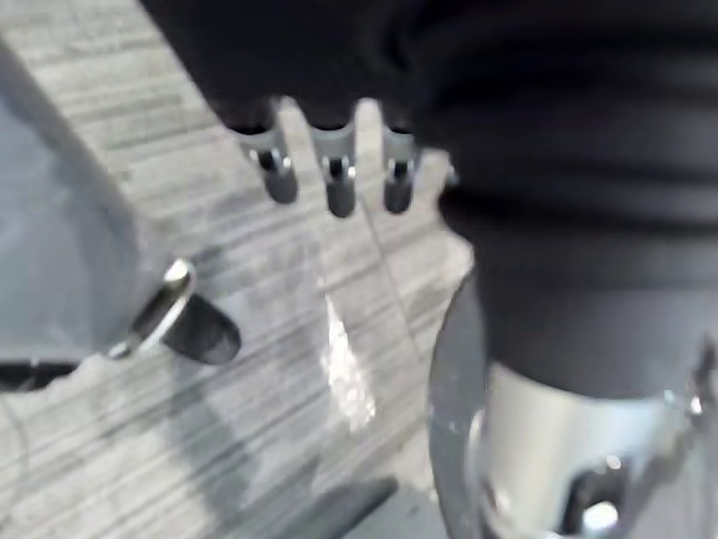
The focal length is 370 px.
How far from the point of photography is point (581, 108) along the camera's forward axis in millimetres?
45

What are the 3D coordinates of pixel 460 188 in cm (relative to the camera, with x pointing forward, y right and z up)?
(6.2, 1.7, 1.3)

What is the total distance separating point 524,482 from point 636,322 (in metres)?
0.04

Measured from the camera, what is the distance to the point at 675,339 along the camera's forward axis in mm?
52

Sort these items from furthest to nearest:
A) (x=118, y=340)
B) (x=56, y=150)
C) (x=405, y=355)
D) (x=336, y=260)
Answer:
1. (x=405, y=355)
2. (x=336, y=260)
3. (x=118, y=340)
4. (x=56, y=150)

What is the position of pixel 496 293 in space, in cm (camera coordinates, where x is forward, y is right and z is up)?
(6.0, 2.2, -0.4)

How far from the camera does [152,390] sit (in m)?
0.46

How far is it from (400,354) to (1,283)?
0.59 meters

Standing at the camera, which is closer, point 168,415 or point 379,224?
point 168,415

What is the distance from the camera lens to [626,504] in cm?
6.6

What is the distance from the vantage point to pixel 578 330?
5.4 centimetres

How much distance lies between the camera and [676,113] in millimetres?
43

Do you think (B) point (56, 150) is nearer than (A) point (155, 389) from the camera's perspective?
Yes

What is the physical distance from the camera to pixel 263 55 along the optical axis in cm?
7.3

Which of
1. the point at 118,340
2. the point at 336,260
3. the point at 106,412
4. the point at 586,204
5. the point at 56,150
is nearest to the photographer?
the point at 586,204

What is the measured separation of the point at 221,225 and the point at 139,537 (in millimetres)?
403

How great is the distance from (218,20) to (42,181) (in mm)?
87

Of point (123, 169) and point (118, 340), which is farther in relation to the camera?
point (123, 169)

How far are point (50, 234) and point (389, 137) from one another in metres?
0.12

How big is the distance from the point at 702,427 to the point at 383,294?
48.1 cm

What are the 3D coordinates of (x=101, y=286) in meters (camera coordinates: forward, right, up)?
(0.155, -0.107, -0.007)

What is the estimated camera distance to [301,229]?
0.57m

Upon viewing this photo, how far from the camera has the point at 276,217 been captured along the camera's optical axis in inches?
21.52
